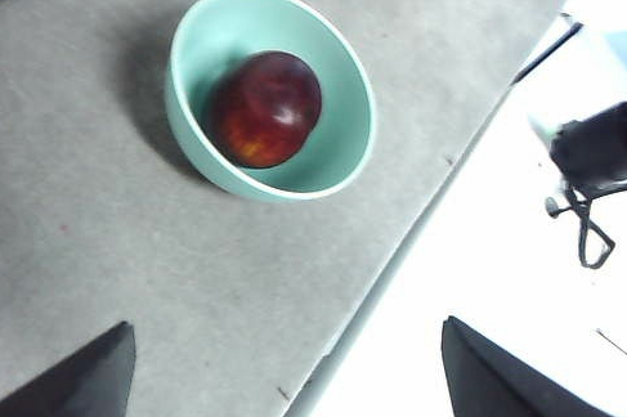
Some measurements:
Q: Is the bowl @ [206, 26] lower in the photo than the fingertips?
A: no
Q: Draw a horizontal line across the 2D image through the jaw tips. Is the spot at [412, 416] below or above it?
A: below
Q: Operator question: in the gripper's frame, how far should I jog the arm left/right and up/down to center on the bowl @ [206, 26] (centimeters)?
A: left 4.6 centimeters, up 4.6 centimeters
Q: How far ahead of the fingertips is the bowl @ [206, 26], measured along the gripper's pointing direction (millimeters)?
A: 221 millimeters
